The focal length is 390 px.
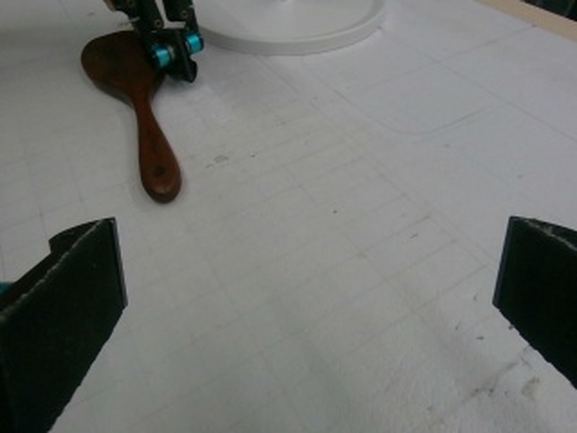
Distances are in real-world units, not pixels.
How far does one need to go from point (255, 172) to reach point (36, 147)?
155 mm

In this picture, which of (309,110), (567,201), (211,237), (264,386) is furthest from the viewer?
(309,110)

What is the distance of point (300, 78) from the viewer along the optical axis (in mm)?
319

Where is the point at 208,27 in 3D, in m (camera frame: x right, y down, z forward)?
(-0.074, -0.173, 0.355)

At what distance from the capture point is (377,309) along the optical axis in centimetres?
18.4

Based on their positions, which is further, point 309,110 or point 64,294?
point 309,110

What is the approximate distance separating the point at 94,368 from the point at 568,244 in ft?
0.56

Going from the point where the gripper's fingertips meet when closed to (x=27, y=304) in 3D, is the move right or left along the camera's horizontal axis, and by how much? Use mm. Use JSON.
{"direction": "left", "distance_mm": 43}

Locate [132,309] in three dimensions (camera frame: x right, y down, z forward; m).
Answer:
(-0.074, 0.044, 0.181)

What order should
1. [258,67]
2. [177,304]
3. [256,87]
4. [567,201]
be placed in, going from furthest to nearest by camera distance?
[258,67]
[256,87]
[567,201]
[177,304]

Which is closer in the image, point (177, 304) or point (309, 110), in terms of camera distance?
point (177, 304)

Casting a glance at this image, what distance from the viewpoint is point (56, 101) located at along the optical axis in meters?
0.30

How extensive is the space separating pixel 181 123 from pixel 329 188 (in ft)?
0.40

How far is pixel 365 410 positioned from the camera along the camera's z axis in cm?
15.5

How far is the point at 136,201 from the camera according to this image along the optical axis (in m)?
0.23

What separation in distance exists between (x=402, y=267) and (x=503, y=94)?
0.19 m

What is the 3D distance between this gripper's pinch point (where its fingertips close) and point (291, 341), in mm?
78

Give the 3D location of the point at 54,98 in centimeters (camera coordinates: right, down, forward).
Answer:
(-18.5, -9.4, 29.9)

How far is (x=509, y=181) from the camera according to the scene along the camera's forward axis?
0.24 m

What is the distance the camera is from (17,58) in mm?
341

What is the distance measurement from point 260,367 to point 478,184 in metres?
0.17

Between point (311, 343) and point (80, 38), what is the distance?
36.8 centimetres

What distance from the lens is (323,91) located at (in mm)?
307

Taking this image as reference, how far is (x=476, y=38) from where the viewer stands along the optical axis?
1.202 feet

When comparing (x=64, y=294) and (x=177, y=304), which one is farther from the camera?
(x=177, y=304)

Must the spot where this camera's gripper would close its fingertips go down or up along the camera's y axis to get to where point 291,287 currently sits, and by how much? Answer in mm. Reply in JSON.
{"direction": "down", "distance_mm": 28}

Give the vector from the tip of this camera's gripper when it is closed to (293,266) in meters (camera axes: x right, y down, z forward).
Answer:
(0.000, 0.019, 0.087)
